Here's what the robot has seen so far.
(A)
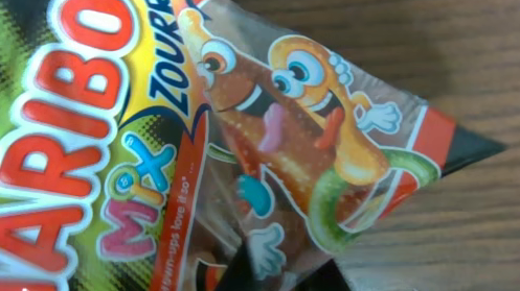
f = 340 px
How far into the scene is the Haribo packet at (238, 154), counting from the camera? ~0.079 m
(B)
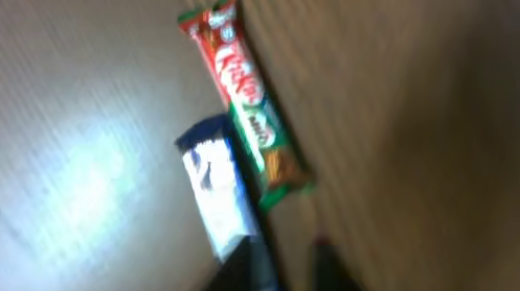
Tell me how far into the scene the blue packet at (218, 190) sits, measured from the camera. ~0.236 m
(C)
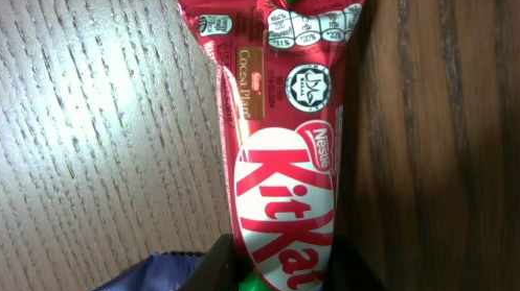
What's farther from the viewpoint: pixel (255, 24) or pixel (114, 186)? pixel (114, 186)
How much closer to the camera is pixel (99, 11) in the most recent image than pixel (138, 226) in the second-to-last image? 0.167 m
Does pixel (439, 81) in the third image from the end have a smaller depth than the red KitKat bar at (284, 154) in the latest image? no
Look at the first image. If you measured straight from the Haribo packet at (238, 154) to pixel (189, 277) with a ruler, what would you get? ~0.035 m
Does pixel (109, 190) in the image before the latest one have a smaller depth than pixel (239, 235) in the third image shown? no
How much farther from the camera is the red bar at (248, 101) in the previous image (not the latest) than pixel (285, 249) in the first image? 0.151 m
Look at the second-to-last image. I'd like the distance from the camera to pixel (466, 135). ~0.240 m
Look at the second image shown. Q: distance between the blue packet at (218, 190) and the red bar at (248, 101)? ~0.064 m
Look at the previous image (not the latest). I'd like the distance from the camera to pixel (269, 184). ~0.233 m
